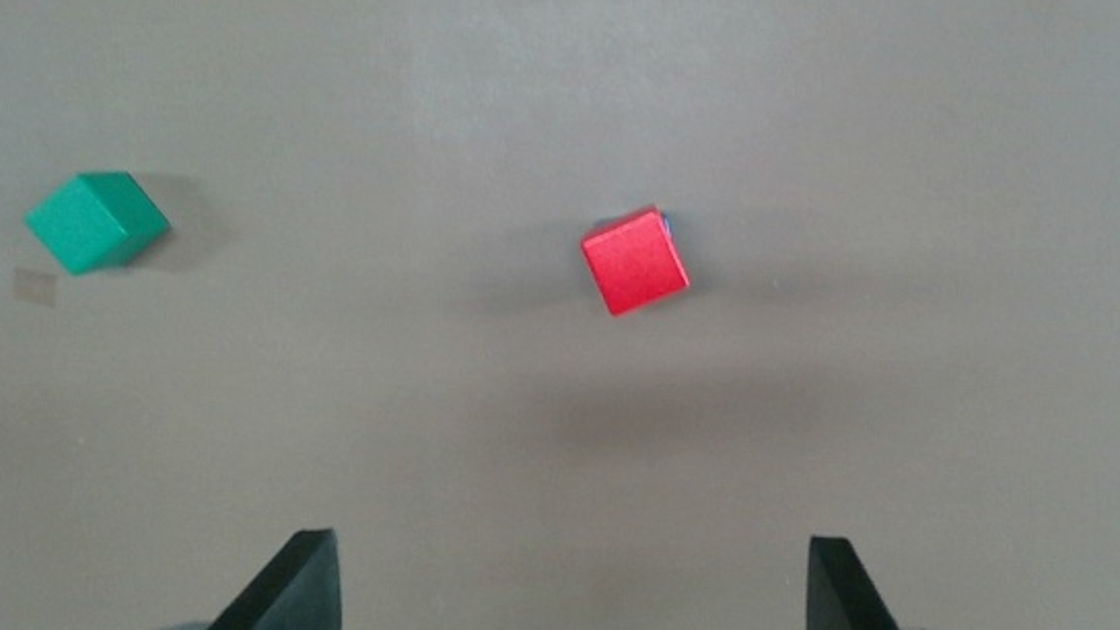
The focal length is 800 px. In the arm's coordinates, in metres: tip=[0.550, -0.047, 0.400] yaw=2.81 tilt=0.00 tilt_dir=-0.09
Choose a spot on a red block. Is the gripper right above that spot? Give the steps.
Red block: at (635, 264)
Going straight down, the gripper lands at: (612, 299)
Error right in the image ≈ 0.014 m
Error up in the image ≈ 0.021 m
Image right, in the arm's axes = (cos(yaw), sin(yaw)) = (cos(2.81), sin(2.81)) = (-0.946, 0.326)
Image up, in the arm's axes = (-sin(yaw), cos(yaw)) = (-0.326, -0.946)
Move = error right × image right + error up × image up = 0.014 × (-0.946, 0.326) + 0.021 × (-0.326, -0.946) = (-0.020, -0.015) m
Goal = tip + move = (0.550, -0.047) + (-0.020, -0.015) = (0.530, -0.062) m
Distance to move = √((-0.020)² + (-0.015)²) = 0.025 m
Lined up (within 0.02 m)? 0.025 ≥ 0.02, so no
